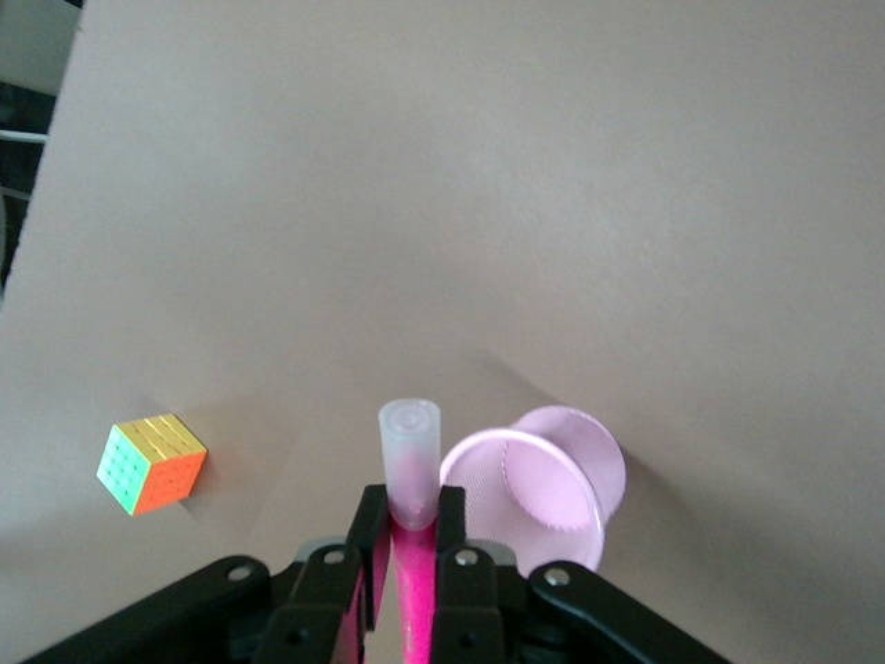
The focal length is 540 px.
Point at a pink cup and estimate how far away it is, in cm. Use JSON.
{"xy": [545, 477], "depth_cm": 35.2}
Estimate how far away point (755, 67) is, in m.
0.290
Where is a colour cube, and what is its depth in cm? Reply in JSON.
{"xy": [152, 459], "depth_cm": 46.0}
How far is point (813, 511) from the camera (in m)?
0.289
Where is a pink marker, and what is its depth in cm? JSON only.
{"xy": [410, 421], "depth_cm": 14.1}
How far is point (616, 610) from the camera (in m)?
0.099
